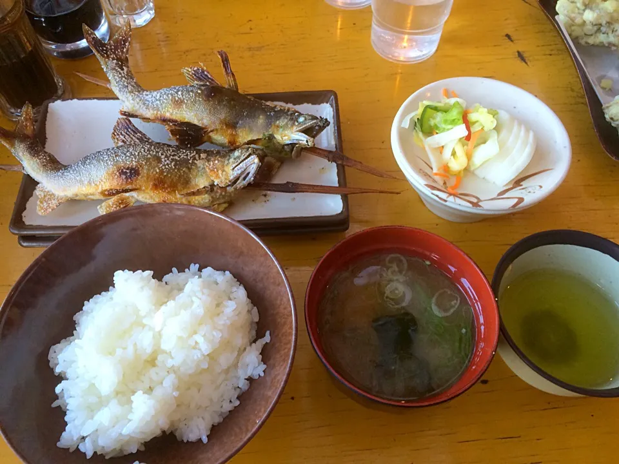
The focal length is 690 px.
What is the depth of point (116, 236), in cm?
39.6
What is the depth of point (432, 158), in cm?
45.2
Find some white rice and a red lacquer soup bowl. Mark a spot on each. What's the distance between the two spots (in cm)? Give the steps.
White rice: at (155, 361), depth ≈ 37.8 cm
Red lacquer soup bowl: at (438, 259), depth ≈ 40.7 cm
Gap across the image ≈ 16.9 cm
Depth gap = 40.7 − 37.8 = 2.9 cm
Straight-line distance = √(gap across the image² + depth gap²) = √(16.9² + 2.9²) = 17.1 cm
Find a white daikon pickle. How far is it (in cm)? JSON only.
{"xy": [508, 152], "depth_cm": 44.2}
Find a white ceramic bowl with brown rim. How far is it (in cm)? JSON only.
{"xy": [472, 185], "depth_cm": 45.0}
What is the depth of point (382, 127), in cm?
51.1
